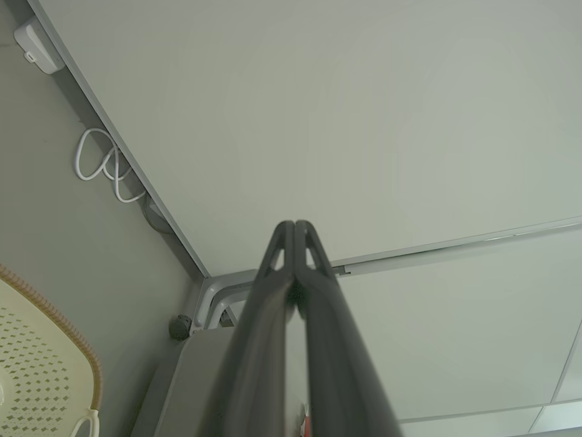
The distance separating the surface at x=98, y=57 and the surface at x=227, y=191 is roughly 373 millimetres.
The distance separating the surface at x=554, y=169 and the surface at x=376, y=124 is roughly 444 millimetres.
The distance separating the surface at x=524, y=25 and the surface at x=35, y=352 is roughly 947 millimetres.
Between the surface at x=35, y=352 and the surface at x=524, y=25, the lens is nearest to the surface at x=35, y=352.
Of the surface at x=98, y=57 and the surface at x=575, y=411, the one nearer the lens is the surface at x=98, y=57.
